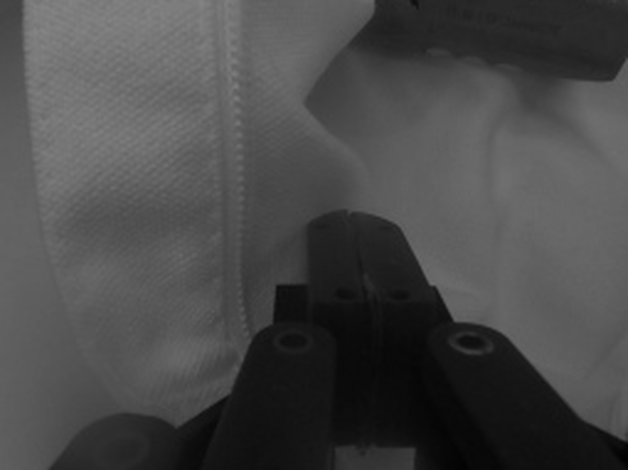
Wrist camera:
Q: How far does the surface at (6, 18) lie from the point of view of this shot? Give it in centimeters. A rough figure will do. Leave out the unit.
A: 22
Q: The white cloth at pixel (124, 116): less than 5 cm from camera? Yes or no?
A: No.
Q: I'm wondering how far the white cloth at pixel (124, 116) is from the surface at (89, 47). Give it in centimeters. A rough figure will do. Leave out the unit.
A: 1
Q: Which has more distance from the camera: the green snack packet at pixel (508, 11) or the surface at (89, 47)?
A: green snack packet at pixel (508, 11)
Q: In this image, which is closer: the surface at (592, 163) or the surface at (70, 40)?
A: surface at (70, 40)
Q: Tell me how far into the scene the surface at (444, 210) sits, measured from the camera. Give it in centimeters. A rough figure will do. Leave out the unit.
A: 16
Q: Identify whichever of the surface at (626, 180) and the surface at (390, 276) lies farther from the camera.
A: surface at (626, 180)
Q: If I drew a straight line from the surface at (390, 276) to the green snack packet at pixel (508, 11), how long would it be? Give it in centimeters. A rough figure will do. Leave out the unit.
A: 9
